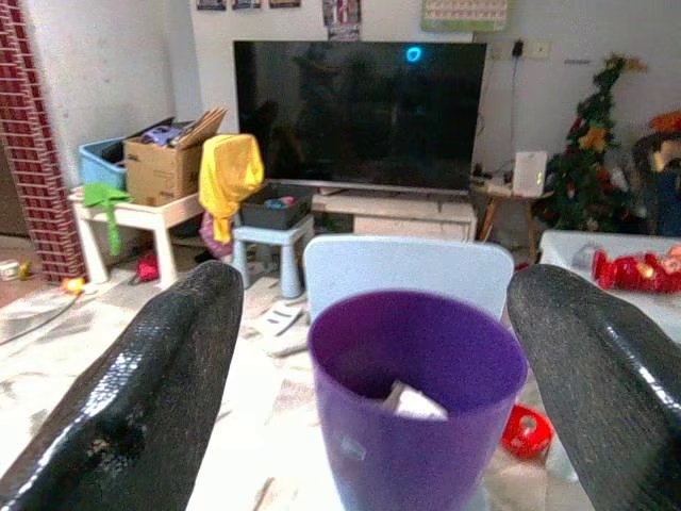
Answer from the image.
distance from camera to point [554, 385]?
3.2 inches
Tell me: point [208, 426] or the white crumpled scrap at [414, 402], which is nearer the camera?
point [208, 426]
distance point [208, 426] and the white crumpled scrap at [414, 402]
25.6 inches
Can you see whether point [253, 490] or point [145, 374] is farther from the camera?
point [253, 490]
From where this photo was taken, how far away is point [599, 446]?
2.8 inches
